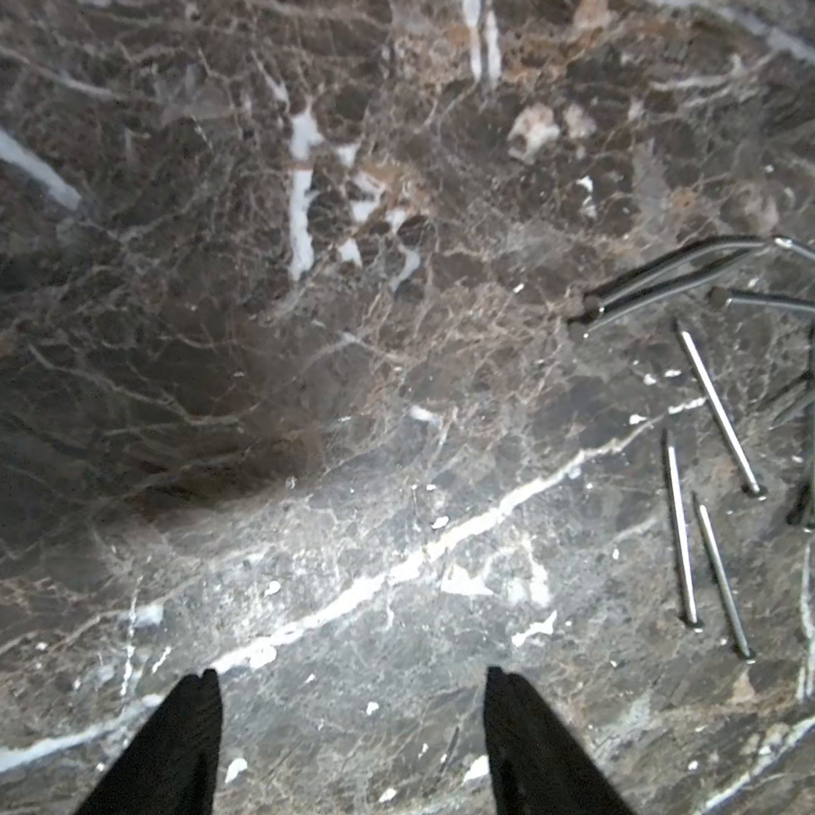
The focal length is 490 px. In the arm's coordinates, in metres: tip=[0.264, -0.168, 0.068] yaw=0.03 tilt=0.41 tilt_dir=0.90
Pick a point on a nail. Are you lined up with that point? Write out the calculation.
Nail: at (754, 489)
Spot straight below the gripper: (306, 569)
Gap right in the picture ≈ 0.168 m
Gap up in the picture ≈ 0.010 m
Picture right, in the arm's axes = (cos(yaw), sin(yaw)) = (cos(0.03), sin(0.03)) = (1.000, 0.030)
Picture up, in the arm's axes = (-sin(yaw), cos(yaw)) = (-0.030, 1.000)
Move = gap right * picture right + gap up * picture up = 0.168 * (1.000, 0.030) + 0.010 * (-0.030, 1.000) = (0.168, 0.015) m
Target = tip + move = (0.264, -0.168) + (0.168, 0.015) = (0.432, -0.153) m
Distance to move = sqrt(0.168^2 + 0.015^2) = 0.169 m
Lined up (within 0.02 m)? 0.169 >= 0.02, so no
